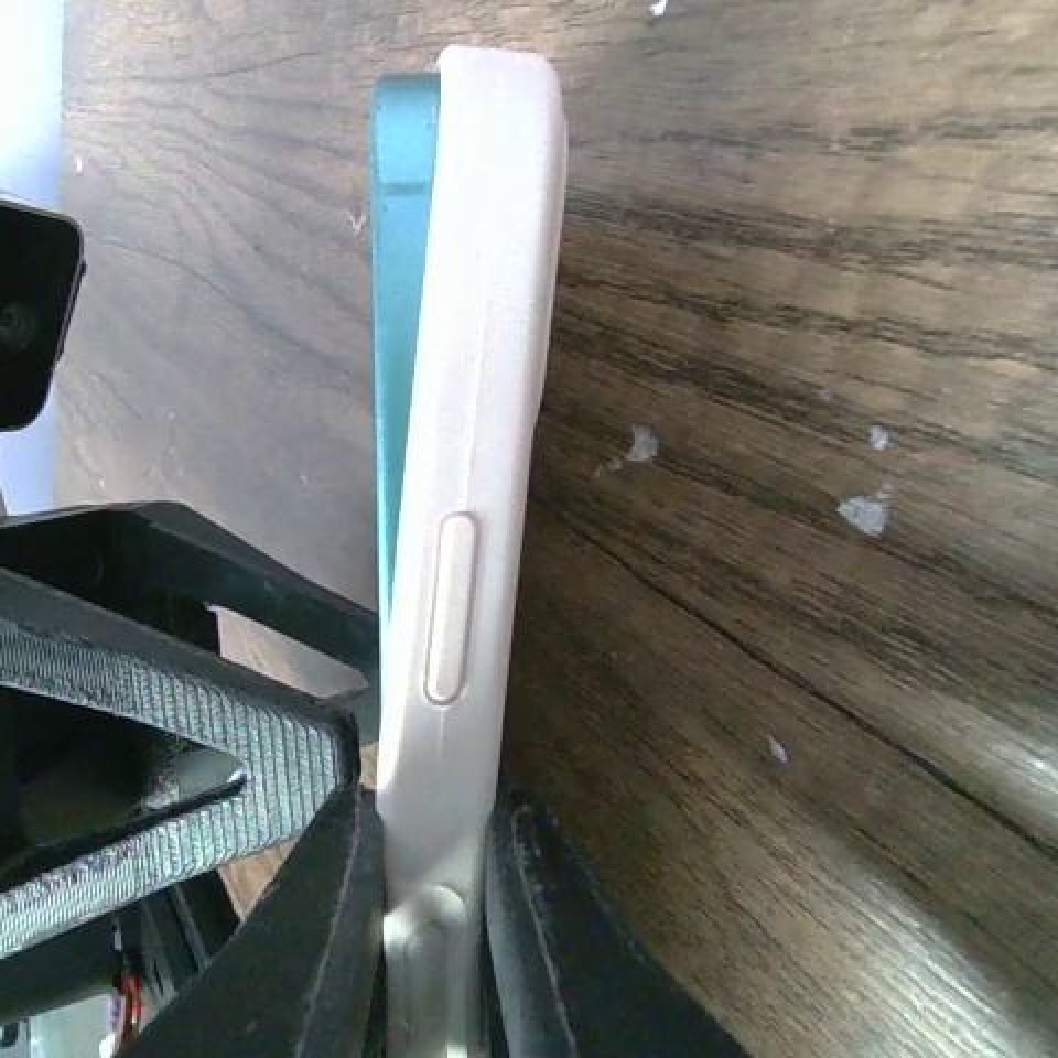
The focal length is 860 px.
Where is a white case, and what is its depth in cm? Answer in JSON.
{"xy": [499, 177], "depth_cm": 7.5}
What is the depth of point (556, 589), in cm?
13.4
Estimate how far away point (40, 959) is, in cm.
33.2
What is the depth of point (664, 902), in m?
0.118
